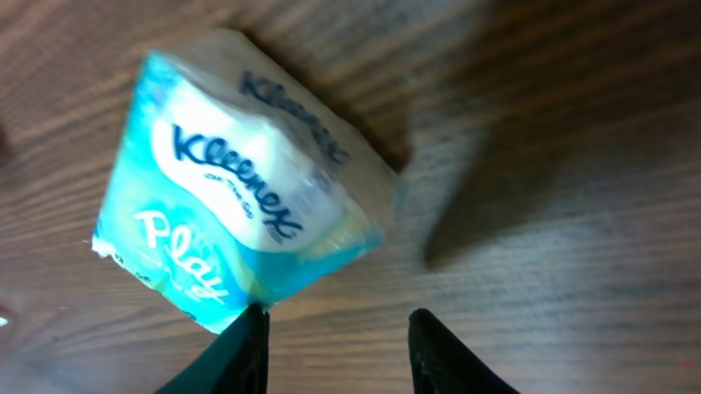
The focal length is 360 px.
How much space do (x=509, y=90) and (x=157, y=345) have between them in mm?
238

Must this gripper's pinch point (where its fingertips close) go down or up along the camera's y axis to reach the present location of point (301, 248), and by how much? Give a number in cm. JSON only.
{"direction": "up", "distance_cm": 2.4}

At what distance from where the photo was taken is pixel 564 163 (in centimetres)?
7.1

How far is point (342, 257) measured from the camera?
0.077 metres

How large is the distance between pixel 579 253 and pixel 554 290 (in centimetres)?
1.5

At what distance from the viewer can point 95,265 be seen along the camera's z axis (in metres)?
0.170

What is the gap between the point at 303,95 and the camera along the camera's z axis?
0.077m

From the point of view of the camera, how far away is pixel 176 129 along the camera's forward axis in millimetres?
66

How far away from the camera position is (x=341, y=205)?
0.070 meters

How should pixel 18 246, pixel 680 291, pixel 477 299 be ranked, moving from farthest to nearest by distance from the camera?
pixel 18 246 → pixel 477 299 → pixel 680 291

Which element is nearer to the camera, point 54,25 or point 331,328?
point 54,25

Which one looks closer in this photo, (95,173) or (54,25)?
(54,25)

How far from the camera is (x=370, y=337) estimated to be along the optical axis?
0.135 metres

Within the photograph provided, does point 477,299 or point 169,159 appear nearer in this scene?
point 169,159

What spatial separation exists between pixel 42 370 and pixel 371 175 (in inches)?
18.98

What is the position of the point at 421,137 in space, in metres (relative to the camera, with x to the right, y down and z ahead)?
(0.016, -0.013, 0.077)

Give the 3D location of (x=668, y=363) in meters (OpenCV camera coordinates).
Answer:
(0.088, 0.046, 0.097)

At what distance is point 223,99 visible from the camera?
2.46 inches

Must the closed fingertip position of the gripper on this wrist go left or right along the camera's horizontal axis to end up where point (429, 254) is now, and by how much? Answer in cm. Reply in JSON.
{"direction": "right", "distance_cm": 2.3}

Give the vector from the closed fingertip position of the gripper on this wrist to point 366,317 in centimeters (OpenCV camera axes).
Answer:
(0.7, 0.9, 3.3)

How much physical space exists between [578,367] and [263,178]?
112 millimetres

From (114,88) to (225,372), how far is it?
8.0 cm

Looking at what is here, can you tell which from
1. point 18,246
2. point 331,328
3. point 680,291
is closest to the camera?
point 680,291

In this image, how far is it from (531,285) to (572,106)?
5.1cm

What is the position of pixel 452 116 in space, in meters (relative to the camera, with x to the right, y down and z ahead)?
(0.021, -0.016, 0.072)

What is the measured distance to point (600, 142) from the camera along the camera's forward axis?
67mm

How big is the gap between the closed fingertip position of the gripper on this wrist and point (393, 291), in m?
0.024
